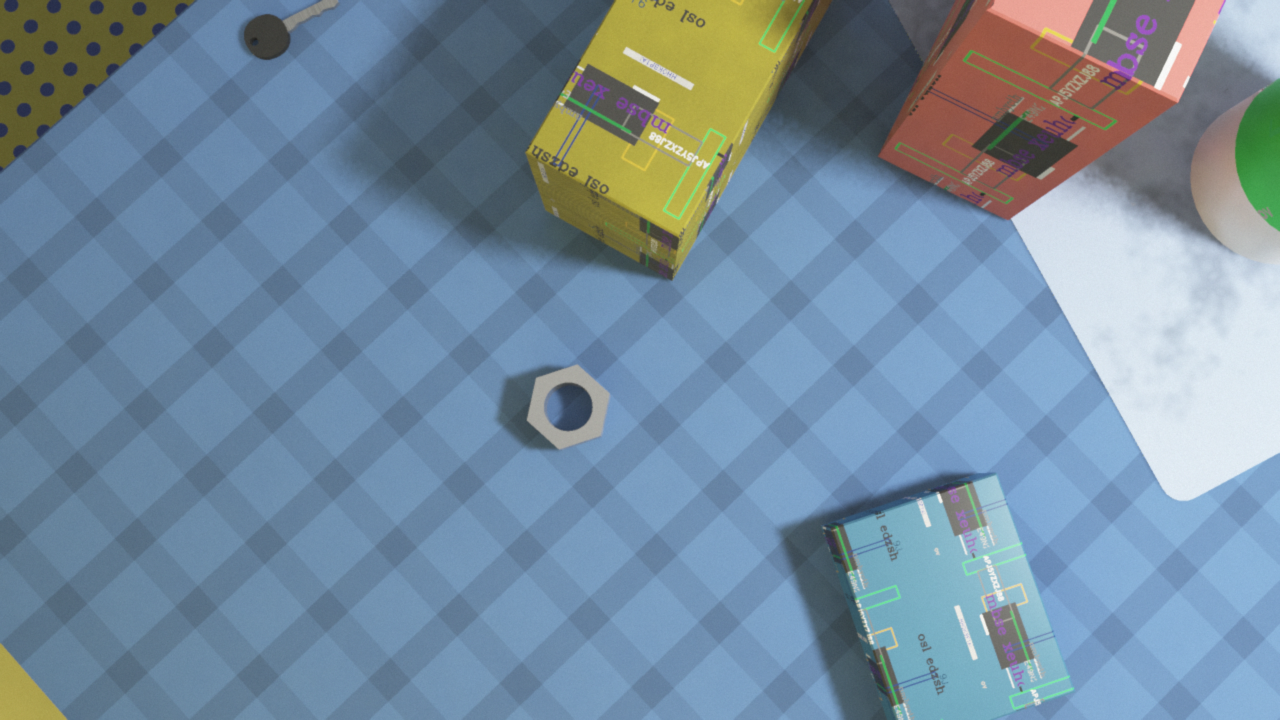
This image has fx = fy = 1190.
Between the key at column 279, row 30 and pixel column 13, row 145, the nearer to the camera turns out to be the key at column 279, row 30.
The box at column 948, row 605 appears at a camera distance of 48.5 cm.
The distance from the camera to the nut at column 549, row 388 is 50.5 cm.
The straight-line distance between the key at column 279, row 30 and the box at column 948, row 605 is 38.4 cm.
